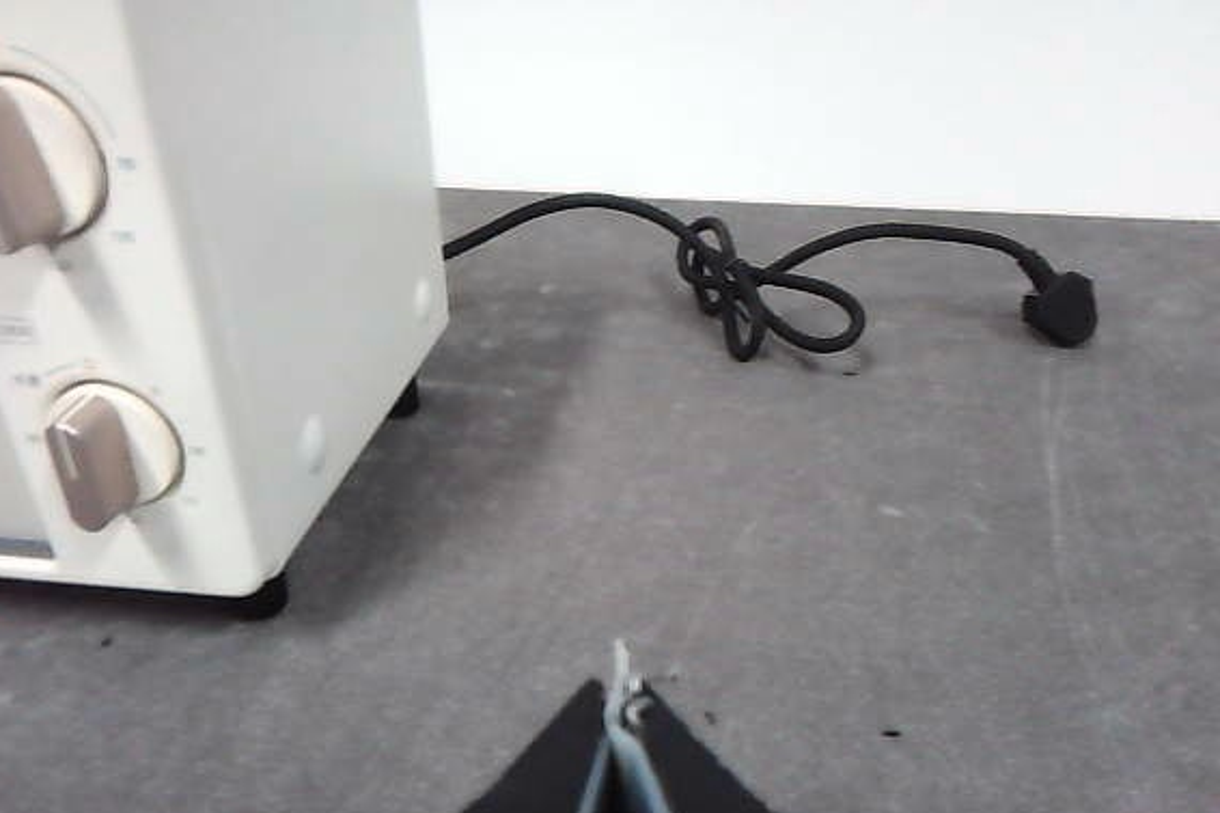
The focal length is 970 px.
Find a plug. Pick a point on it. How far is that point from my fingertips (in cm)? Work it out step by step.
Where the fingertips would meet: at (617, 702), depth ~ 13.4 cm
Plug: at (1059, 311), depth ~ 50.2 cm
Forward = object depth - fingertip depth = 50.2 - 13.4 = 36.8 cm
Right of the fingertips ~ 22.7 cm
Down from the fingertips ~ -13.0 cm
Total distance = sqrt(forward**2 + right**2 + down**2) = sqrt(36.8**2 + 22.7**2 + (-13.0)**2) = 45.2 cm
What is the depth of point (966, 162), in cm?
69.8
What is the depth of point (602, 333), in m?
0.528
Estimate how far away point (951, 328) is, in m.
0.535
